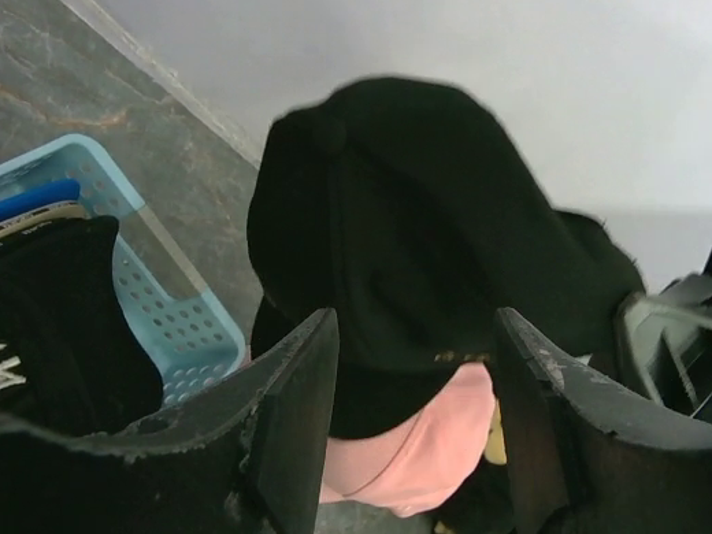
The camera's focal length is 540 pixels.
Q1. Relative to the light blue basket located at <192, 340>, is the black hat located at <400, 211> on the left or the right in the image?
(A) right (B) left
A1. (A)

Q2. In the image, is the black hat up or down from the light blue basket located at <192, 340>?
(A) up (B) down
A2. (A)

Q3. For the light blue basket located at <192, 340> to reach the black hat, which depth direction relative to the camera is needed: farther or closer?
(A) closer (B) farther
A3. (A)

